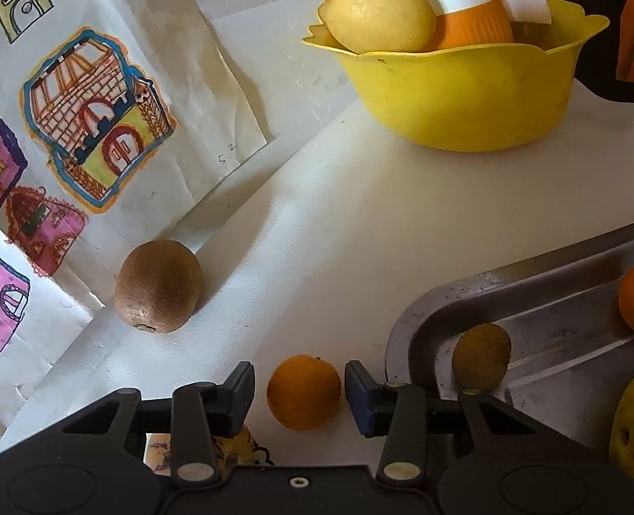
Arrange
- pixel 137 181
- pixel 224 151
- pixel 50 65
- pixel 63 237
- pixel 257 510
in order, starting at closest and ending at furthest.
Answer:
pixel 257 510 → pixel 50 65 → pixel 63 237 → pixel 137 181 → pixel 224 151

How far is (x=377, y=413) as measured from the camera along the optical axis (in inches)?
3.64

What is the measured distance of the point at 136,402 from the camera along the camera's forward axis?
77 mm

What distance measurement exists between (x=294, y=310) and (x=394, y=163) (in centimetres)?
12.7

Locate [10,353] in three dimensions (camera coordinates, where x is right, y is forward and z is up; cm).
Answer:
(-20.8, 16.3, -6.0)

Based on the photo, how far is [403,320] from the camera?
16.1 cm

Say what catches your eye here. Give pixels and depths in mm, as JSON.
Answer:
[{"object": "yellow bowl", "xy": [473, 98], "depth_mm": 164}, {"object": "small orange", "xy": [305, 392], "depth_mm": 140}, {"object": "small brown fruit", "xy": [480, 356], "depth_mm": 128}, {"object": "lemon", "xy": [380, 10], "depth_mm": 136}, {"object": "brown kiwi", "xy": [160, 287], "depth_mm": 194}, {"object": "steel tray", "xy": [437, 292], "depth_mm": 162}]

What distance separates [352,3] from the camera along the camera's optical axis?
13.7 cm

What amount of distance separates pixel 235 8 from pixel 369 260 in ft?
0.67

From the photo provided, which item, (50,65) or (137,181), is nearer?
(50,65)

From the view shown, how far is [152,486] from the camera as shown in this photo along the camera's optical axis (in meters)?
0.04

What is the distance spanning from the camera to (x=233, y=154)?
9.94 inches

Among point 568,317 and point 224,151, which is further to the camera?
point 224,151

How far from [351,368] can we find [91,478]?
94 millimetres

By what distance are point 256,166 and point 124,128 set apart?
4.49 inches

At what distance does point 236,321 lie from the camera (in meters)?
0.21

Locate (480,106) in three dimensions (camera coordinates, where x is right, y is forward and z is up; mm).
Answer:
(92, 170, 86)

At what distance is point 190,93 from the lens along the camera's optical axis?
206 millimetres
